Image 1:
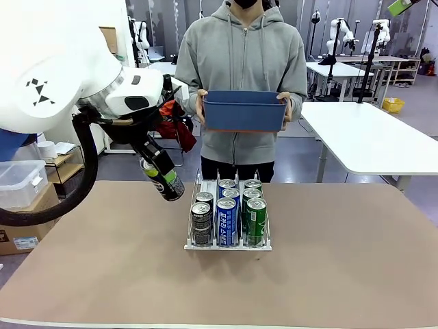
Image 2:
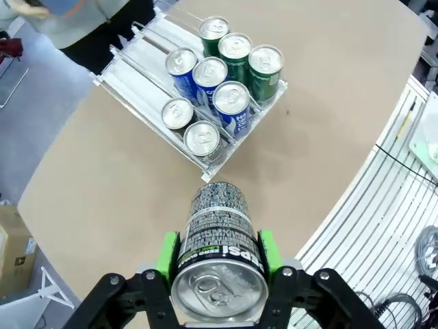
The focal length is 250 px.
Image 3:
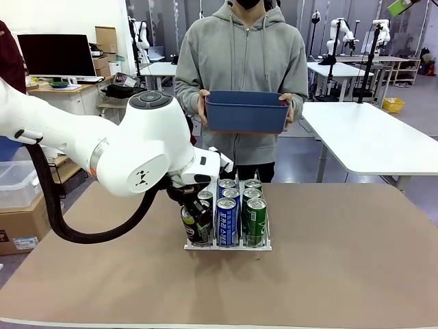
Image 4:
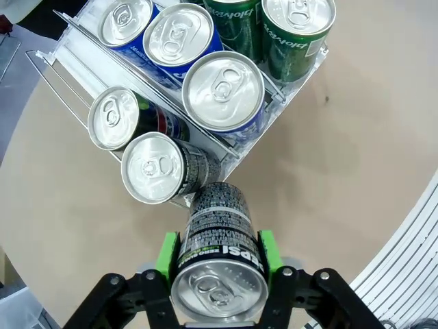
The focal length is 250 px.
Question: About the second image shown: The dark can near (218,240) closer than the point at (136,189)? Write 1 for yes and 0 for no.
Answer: 1

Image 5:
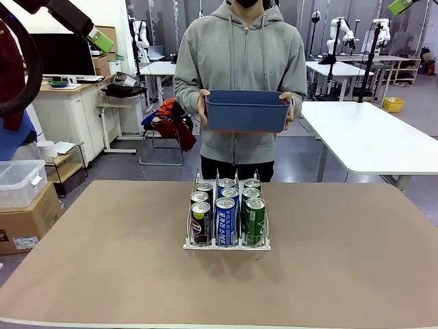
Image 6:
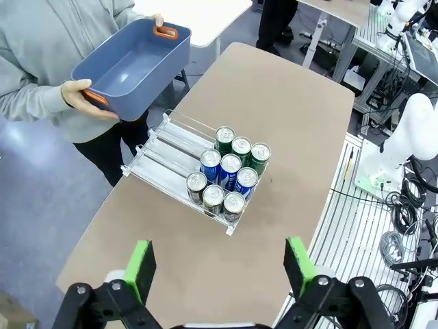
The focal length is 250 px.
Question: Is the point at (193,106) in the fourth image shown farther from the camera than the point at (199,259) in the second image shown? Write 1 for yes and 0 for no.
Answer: 1

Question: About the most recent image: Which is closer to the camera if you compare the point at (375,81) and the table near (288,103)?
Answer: the table near (288,103)

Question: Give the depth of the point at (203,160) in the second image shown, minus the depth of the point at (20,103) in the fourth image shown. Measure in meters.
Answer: -1.041 m

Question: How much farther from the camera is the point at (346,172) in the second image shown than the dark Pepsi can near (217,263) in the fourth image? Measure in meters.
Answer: 0.337 m

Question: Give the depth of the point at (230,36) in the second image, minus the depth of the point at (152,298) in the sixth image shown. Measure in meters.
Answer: -0.225 m

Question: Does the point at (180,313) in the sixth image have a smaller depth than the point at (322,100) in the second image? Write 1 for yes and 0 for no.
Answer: 0

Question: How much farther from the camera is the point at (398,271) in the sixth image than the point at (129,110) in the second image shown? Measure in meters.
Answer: 0.207 m

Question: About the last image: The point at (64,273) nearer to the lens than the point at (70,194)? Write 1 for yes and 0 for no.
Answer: 1

